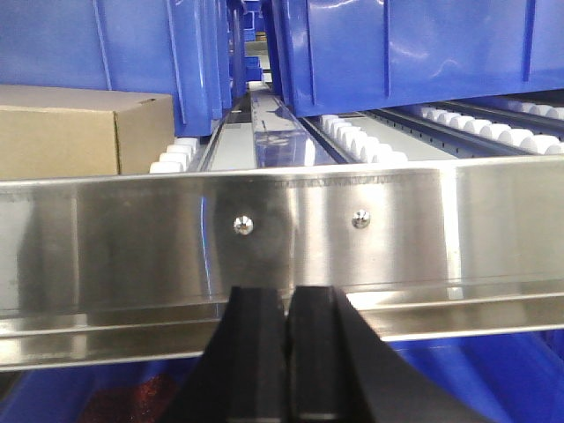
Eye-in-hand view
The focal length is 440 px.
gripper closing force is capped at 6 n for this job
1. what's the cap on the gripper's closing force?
6 n
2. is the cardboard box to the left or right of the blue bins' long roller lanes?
left
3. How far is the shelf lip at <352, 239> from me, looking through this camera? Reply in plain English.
Its depth is about 0.206 metres.
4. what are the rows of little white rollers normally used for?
they let boxes or bins slide along easily.
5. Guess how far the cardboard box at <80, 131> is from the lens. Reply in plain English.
About 0.258 metres from the camera.
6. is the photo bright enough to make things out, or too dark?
bright enough
